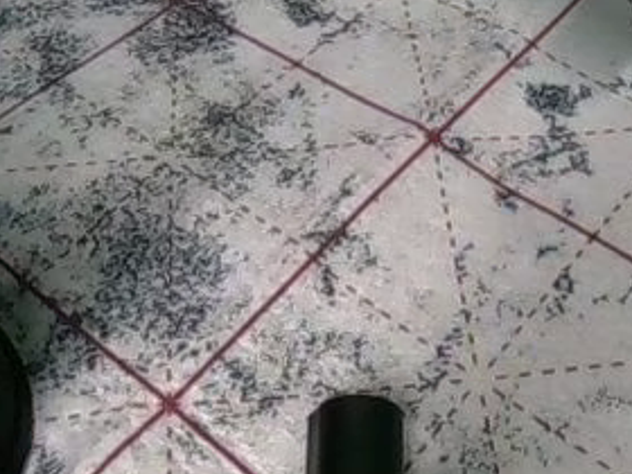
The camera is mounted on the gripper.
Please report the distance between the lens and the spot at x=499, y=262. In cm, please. roughly 21.4 cm
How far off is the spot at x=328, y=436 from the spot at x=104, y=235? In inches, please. roughly 3.4 in
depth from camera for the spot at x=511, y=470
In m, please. roughly 0.185 m
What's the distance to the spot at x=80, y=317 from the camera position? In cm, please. roughly 20.8 cm
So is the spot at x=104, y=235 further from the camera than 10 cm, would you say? yes
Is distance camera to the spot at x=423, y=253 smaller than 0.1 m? no
